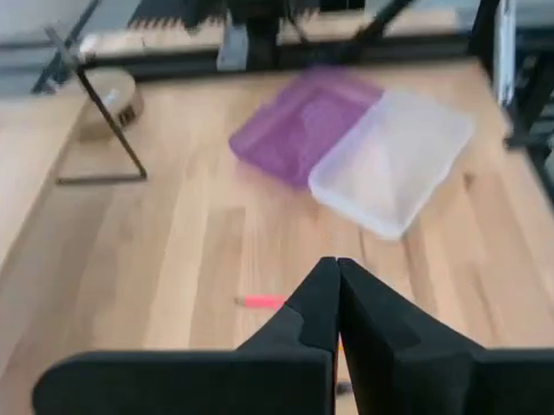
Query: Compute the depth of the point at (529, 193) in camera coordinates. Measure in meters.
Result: Looks like 0.437 m.
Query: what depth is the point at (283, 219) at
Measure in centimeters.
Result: I'd say 46.3 cm.
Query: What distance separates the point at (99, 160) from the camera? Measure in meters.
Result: I'd estimate 0.571 m.
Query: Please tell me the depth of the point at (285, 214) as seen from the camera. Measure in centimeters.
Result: Around 46.6 cm.
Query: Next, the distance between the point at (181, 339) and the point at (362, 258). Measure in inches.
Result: The distance is about 8.3 in.
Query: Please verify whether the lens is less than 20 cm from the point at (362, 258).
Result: no
